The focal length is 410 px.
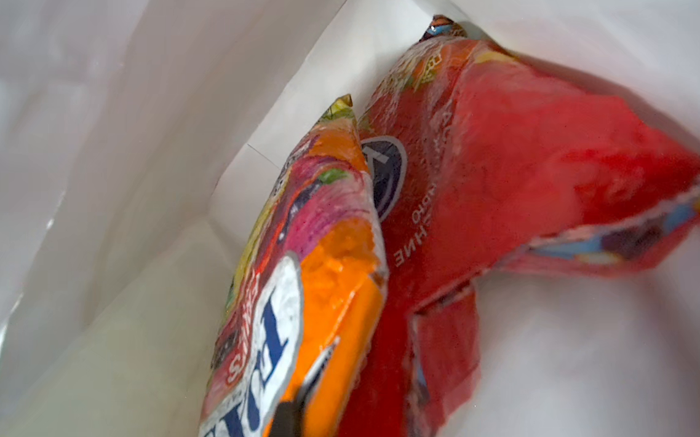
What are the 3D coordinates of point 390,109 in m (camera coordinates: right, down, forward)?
(0.016, -0.042, 0.173)

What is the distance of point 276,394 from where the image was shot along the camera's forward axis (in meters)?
0.095

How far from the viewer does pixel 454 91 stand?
14.9cm

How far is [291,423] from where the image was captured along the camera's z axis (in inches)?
3.31

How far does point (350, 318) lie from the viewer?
0.086 meters

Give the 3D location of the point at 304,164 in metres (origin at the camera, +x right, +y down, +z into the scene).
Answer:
(-0.014, -0.016, 0.126)

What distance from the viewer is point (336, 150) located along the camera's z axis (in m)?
0.124

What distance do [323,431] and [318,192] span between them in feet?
0.177

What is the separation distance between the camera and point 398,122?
16.8 cm

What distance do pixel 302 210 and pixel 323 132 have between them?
3.2 centimetres

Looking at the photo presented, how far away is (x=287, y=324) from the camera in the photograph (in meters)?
0.099

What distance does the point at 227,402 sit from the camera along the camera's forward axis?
0.130 meters

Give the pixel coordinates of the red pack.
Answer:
(525,157)
